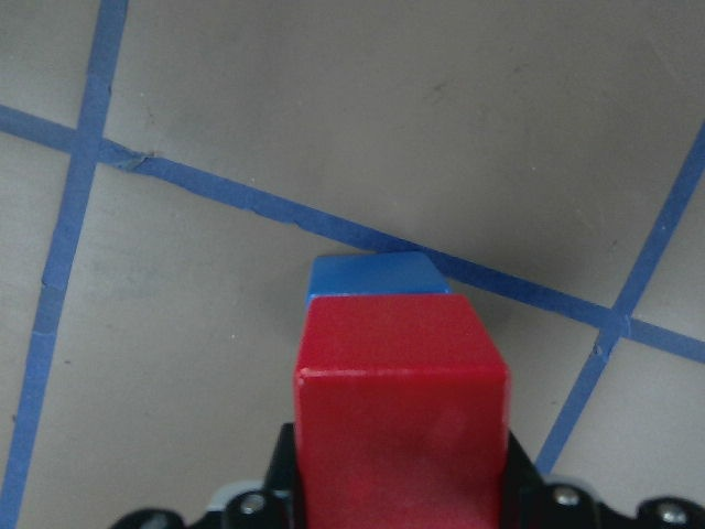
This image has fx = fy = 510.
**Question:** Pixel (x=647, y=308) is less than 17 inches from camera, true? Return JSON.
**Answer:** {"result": true}

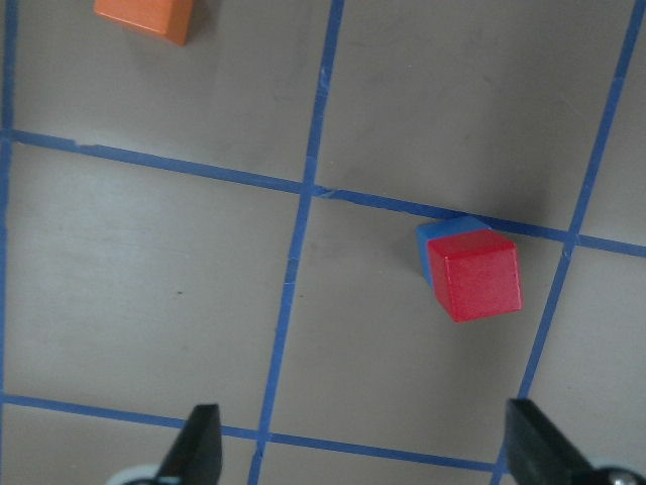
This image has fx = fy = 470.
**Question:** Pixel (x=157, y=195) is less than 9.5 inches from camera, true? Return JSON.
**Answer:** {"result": false}

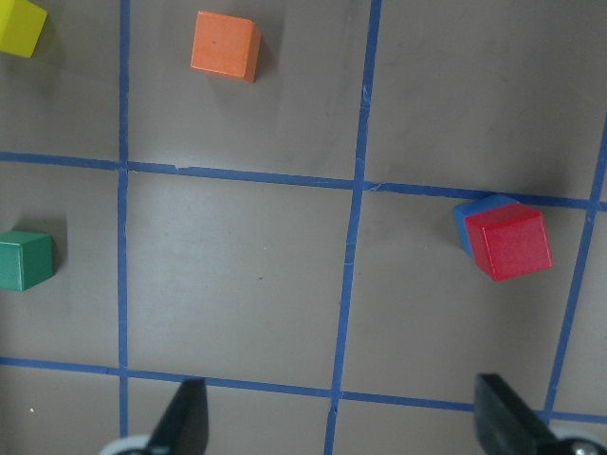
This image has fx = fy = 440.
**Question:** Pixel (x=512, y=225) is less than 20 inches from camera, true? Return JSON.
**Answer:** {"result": true}

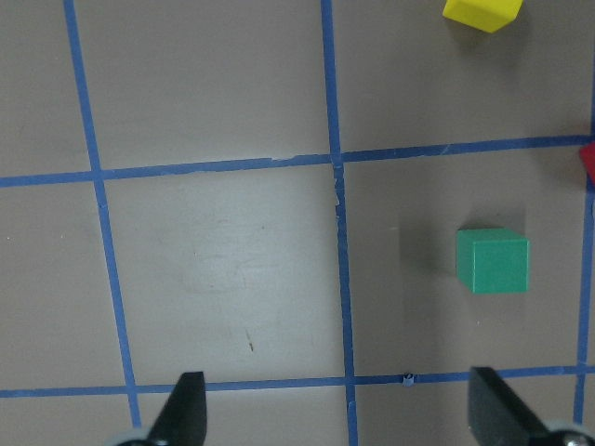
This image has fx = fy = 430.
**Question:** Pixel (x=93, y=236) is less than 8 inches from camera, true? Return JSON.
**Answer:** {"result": false}

